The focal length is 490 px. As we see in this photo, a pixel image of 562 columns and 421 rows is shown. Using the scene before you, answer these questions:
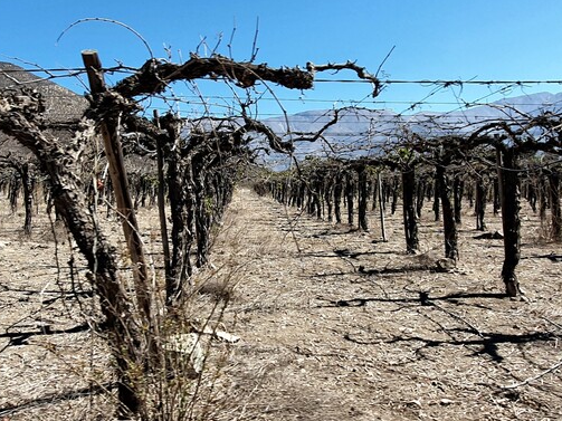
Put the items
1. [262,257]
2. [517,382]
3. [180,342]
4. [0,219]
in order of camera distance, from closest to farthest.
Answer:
[180,342] → [517,382] → [262,257] → [0,219]

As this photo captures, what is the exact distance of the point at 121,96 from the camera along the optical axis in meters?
3.26

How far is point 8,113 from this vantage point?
9.57 ft

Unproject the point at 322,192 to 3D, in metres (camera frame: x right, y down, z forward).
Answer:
(2.53, -1.10, 29.92)

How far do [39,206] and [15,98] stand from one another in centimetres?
3074

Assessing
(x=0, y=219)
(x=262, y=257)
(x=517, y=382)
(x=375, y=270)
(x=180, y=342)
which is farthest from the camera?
(x=0, y=219)

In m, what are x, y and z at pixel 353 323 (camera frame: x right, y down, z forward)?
(1.01, 1.57, 6.81)

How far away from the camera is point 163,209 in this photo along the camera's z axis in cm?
563

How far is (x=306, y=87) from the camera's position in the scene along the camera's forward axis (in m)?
3.27

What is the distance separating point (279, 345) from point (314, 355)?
19.5 inches

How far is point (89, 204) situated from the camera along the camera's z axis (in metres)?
2.89

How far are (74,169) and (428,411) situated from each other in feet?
11.1

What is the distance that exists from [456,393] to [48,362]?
13.5ft

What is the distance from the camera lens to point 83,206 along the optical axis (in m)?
2.82

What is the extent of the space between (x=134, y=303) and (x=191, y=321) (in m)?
0.39

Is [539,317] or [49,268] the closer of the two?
[539,317]

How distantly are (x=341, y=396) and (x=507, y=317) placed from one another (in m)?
3.66

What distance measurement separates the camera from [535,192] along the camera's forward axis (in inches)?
953

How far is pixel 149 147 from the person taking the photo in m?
8.54

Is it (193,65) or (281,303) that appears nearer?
(193,65)

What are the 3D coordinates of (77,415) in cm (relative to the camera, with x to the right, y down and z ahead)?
(-162, 164, 392)

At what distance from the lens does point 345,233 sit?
18.7 meters

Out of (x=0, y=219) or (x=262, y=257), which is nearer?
(x=262, y=257)
